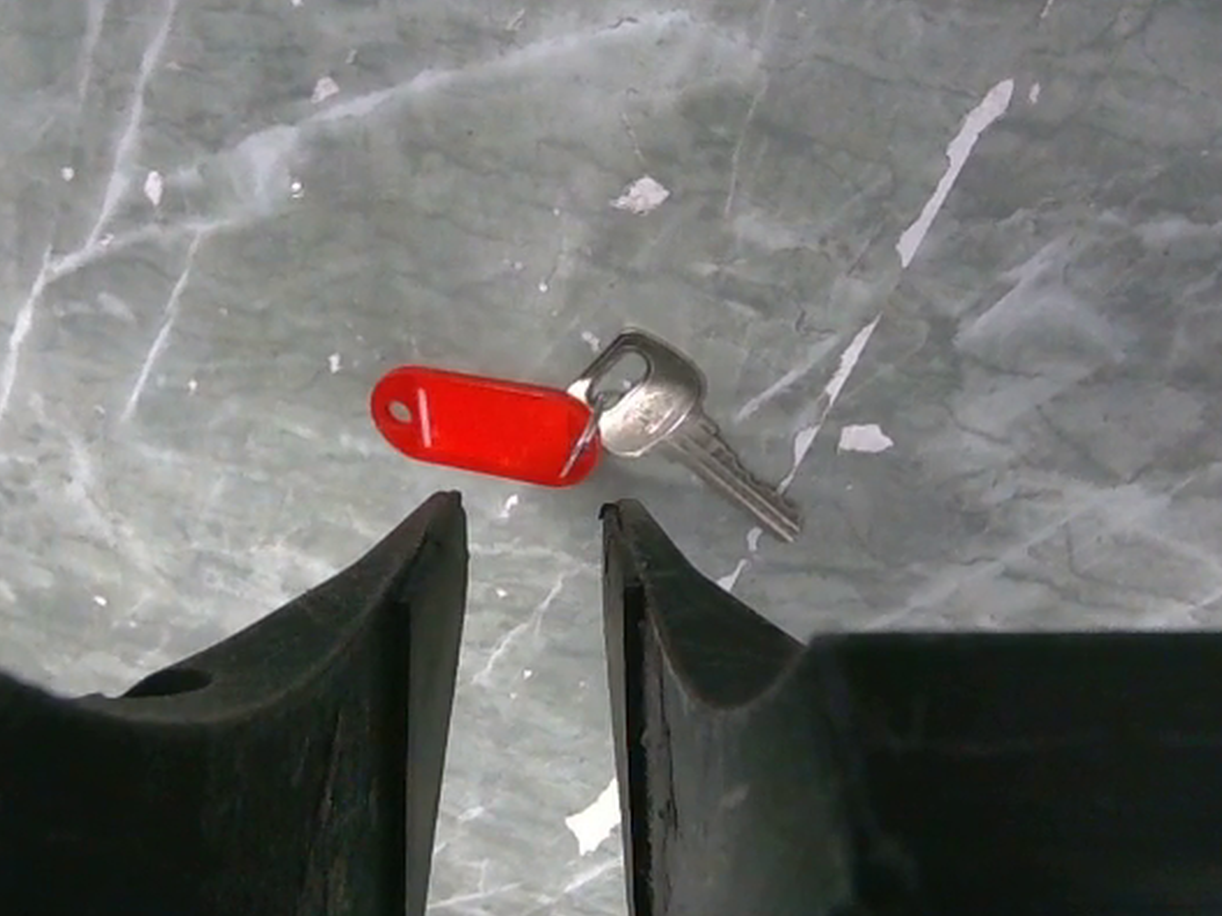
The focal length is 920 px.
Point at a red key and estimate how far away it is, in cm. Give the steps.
Pixel: (497, 427)
Edge pixels: (373, 402), (596, 446)
Apparent span = √((596 − 373)² + (446 − 402)²) = 227 px
Real span ≈ 4.8 cm
Depth = focal length × real span ÷ apparent span = 920 × 4.8 ÷ 227 = 19.5 cm
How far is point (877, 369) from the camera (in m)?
0.16
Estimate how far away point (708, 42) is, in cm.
14.0
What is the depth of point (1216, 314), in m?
0.14
